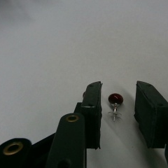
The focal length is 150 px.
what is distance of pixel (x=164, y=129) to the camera around 3 in
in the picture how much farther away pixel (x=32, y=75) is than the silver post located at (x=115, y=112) around 2 in
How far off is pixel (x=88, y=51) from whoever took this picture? around 6 in
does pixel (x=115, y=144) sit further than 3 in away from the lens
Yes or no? yes
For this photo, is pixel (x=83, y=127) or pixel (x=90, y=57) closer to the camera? pixel (x=83, y=127)
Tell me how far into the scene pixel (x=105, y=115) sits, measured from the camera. around 5 in
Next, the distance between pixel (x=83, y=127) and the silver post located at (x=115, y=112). around 2 in
